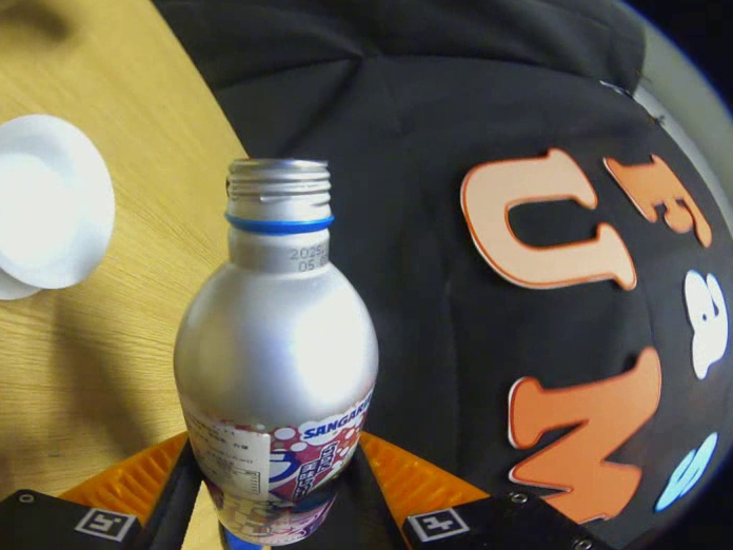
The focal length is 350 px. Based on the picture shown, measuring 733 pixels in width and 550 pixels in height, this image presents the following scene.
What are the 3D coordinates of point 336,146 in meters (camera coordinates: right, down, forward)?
(-0.036, -0.228, 0.499)

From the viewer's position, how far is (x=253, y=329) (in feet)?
0.240

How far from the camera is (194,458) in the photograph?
9.9 cm

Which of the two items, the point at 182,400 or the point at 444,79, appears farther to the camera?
the point at 444,79

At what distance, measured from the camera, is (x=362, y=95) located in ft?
1.617

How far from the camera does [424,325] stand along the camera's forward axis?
47.1cm

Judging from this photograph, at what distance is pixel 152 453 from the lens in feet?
0.295

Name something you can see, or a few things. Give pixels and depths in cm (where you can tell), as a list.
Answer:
- bottle [276,344]: 7.3 cm
- teacup [25,205]

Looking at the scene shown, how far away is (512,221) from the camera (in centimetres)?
49.6

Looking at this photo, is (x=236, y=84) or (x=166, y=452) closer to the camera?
(x=166, y=452)

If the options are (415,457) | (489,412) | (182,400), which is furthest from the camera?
(489,412)

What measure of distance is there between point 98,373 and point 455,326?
42.6cm

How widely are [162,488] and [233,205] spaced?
10.0cm

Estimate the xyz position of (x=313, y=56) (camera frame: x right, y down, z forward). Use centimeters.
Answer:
(-6.1, -46.1, 50.4)

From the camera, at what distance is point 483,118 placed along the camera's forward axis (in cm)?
47.2

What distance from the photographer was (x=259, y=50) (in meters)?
0.504

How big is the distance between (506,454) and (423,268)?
325 mm

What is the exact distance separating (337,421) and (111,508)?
7.4cm
